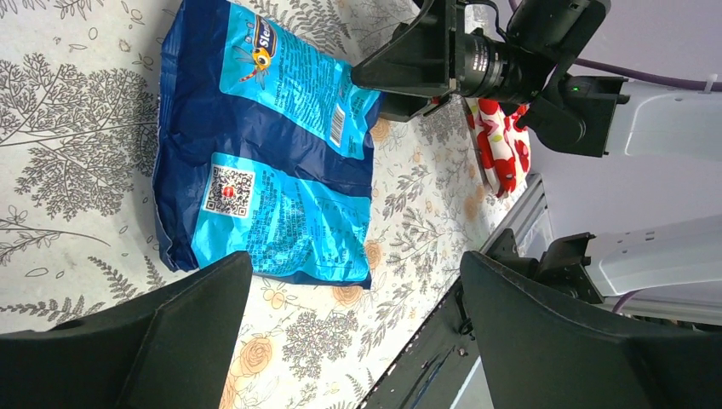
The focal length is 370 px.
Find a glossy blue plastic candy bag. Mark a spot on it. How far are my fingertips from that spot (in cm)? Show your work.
Where the fingertips would meet: at (357, 254), depth ≈ 14.9 cm
Glossy blue plastic candy bag: at (264, 162), depth ≈ 23.3 cm
Forward = object depth − fingertip depth = 23.3 − 14.9 = 8.4 cm
Right of the fingertips ≈ -6.0 cm
Down from the fingertips ≈ -4.8 cm
Total distance = √(forward² + right² + down²) = √(8.4² + (-6.0)² + (-4.8)²) = 11.4 cm
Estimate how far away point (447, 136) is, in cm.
49.3
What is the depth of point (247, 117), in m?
0.223
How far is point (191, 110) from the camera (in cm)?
20.9
